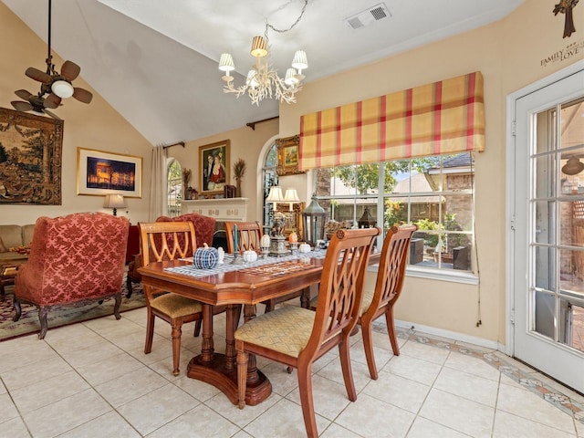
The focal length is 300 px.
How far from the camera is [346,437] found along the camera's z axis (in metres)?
1.48

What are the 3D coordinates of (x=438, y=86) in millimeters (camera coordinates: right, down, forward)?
(1337, -1212, 2752)

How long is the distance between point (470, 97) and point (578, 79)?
0.76 m

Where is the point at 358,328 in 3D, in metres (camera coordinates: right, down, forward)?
(0.61, 1.00, 2.77)

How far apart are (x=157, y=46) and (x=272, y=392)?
5130 mm

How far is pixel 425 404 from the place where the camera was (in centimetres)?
176

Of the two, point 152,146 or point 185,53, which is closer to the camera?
point 185,53

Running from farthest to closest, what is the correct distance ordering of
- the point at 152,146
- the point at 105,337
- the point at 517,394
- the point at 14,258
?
the point at 152,146
the point at 14,258
the point at 105,337
the point at 517,394

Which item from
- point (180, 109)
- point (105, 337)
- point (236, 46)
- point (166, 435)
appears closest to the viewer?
point (166, 435)

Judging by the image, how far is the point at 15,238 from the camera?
504cm

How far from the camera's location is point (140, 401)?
1.75 metres

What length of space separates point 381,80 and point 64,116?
6211 millimetres

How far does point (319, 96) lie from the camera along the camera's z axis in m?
3.64

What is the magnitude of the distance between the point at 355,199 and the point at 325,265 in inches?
88.2

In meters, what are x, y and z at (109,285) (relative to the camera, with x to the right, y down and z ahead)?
(-1.88, 0.68, 3.09)

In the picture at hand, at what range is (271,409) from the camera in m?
1.70

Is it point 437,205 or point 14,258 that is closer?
point 437,205

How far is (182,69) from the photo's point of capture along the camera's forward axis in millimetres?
4918

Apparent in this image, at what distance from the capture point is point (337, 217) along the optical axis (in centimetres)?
367

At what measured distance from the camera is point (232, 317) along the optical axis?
1.88 metres

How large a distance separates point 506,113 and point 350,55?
1633 millimetres

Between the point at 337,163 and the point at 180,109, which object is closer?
the point at 337,163

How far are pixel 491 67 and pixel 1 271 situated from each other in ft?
18.4
